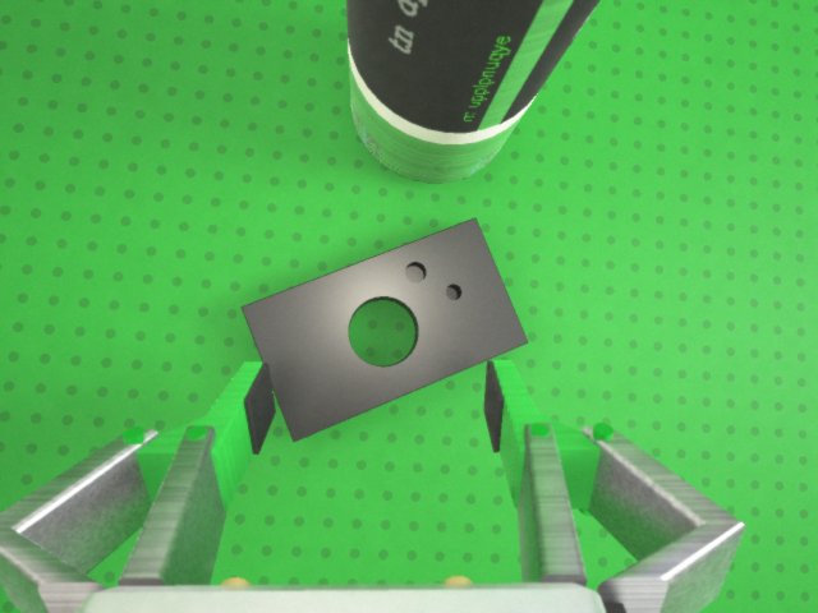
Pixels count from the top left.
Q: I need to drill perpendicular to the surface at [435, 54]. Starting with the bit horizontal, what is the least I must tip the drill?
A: ~0°.
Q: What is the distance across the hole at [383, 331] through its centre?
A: ~2.6 cm.
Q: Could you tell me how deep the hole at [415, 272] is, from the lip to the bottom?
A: ~0.9 cm.
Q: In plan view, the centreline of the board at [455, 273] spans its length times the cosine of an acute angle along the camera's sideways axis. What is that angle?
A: ~22°.
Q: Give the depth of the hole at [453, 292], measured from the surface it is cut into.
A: ~0.9 cm.
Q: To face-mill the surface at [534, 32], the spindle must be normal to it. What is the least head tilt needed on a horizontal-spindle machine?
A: ~0°.
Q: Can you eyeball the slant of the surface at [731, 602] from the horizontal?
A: ~0°.
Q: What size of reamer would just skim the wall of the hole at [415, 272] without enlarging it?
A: ~0.8 cm.
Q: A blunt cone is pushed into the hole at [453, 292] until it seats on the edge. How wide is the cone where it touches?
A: ~0.6 cm.
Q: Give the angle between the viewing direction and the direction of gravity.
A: ~8°.
